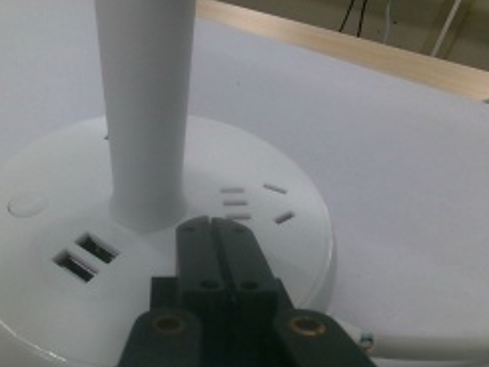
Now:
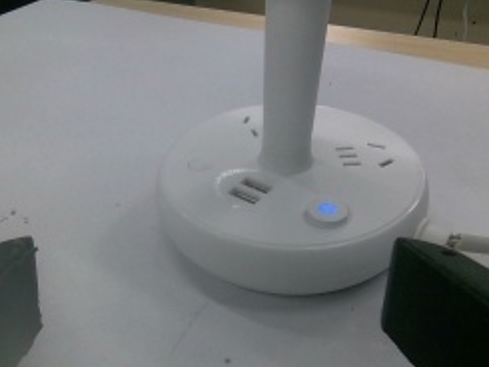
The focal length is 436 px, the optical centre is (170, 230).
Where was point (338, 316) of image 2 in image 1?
out of view
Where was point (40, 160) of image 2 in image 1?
out of view
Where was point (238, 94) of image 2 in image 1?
hidden
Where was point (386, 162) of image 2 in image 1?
[284, 217]
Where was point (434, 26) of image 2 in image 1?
[358, 23]
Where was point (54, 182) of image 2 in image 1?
out of view
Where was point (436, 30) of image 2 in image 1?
[360, 28]
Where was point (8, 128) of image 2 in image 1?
out of view
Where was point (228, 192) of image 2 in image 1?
[55, 258]
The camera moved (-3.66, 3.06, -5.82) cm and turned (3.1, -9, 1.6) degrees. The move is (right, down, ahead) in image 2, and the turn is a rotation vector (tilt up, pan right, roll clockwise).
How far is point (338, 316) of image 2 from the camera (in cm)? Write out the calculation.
In image 1: out of view, so can't triangulate
Estimated depth ≈ 16.5 cm
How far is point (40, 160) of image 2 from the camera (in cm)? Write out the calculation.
In image 1: out of view, so can't triangulate
Estimated depth ≈ 27.5 cm
